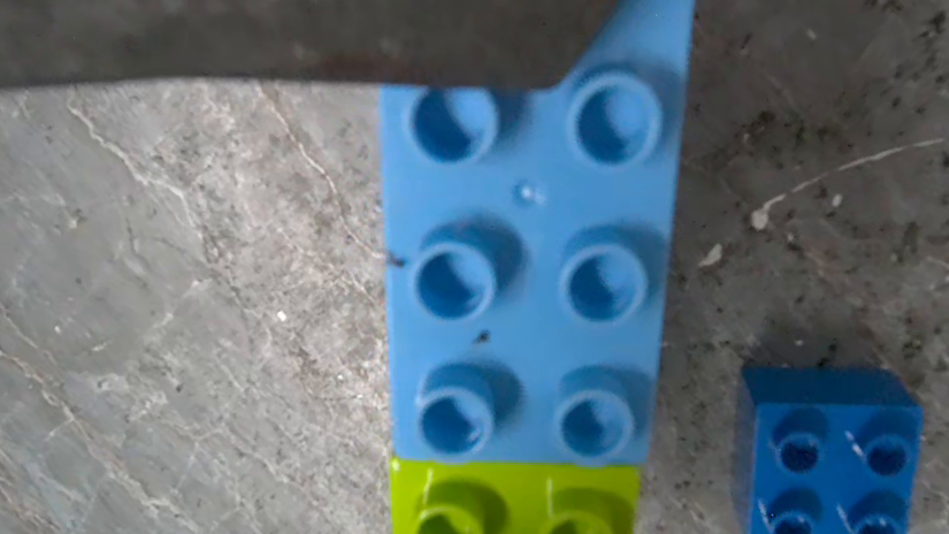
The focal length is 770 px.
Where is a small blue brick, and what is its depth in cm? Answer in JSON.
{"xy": [827, 424], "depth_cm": 15.2}
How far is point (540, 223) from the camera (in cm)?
8.4
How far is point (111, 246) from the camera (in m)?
0.181
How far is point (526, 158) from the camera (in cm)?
8.2
